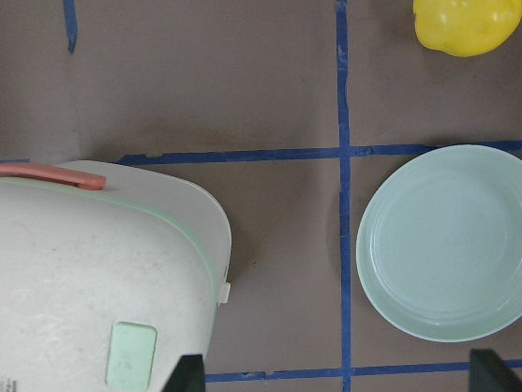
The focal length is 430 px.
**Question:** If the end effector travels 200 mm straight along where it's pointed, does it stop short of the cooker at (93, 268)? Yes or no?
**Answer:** no

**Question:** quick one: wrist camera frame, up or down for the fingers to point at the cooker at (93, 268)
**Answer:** up

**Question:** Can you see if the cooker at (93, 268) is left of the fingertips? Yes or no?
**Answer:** yes

